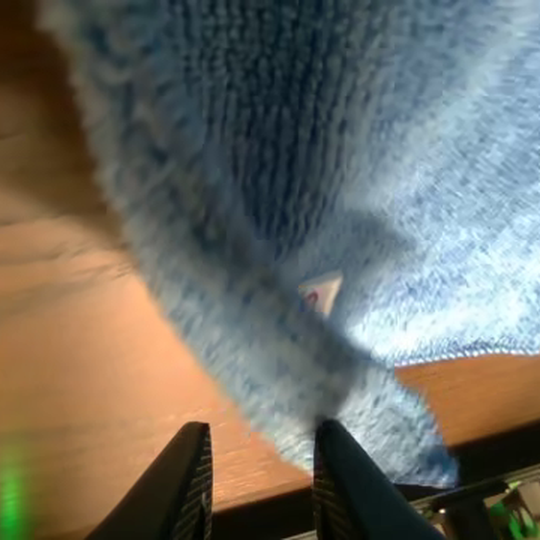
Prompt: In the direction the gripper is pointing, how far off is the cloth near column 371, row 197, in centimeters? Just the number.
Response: 1.9

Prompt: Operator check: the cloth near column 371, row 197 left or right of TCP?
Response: right

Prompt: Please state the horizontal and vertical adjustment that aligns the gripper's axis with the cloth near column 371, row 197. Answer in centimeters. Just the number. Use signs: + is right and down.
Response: (2.3, -4.4)

